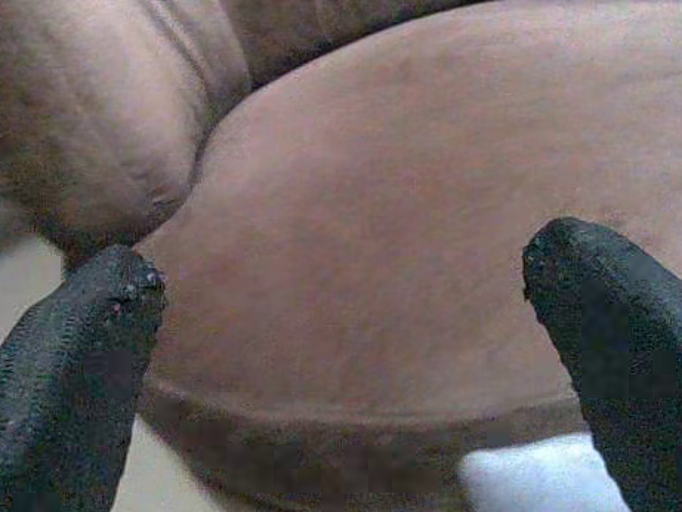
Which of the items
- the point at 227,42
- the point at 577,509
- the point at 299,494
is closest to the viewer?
the point at 577,509

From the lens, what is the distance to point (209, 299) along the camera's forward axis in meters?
0.425

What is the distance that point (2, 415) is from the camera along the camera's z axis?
0.195 ft

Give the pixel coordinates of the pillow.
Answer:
(533, 505)

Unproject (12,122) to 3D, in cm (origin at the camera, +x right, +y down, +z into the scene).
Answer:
(-22.8, -9.3, 39.9)

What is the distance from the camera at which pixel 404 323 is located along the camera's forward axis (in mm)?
376

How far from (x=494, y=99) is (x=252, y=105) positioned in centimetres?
27.6

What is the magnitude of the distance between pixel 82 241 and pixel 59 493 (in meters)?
0.448

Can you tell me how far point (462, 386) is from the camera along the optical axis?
36.0 cm

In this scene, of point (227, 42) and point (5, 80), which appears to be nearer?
point (5, 80)

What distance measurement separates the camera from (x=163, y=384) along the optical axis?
0.417m

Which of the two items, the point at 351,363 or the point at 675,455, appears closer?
the point at 675,455

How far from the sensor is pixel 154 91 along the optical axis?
0.501 meters

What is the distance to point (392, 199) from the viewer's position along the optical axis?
43.4 centimetres

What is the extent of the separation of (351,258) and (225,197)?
0.149 metres

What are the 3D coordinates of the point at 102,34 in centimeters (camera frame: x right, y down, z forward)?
(-18.6, -17.3, 45.0)

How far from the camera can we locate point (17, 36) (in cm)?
39.4

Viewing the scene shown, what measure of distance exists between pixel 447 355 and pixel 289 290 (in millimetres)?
113
